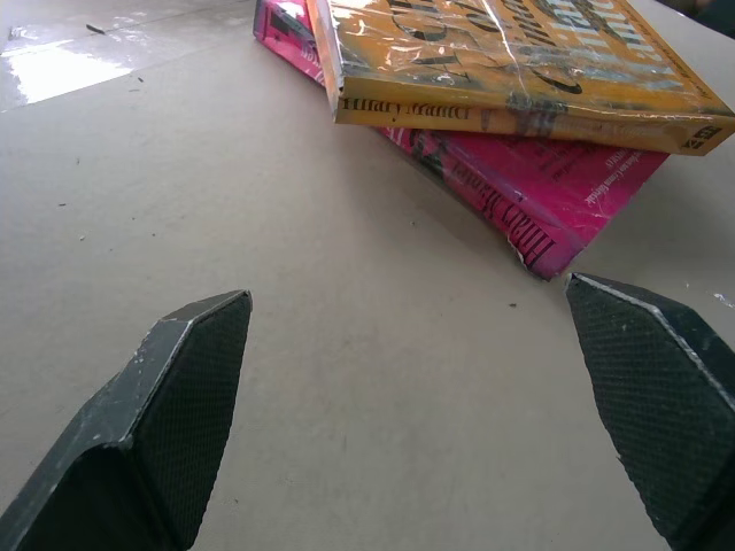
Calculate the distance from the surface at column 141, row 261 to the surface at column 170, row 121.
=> 81 mm
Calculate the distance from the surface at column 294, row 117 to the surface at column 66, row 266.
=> 125 mm
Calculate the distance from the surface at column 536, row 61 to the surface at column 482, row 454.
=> 175 mm
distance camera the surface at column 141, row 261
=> 154 mm
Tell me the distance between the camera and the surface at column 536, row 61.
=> 208 mm
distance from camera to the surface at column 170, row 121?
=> 202 mm
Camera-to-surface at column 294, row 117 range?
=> 223 mm
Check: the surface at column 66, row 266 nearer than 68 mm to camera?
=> no
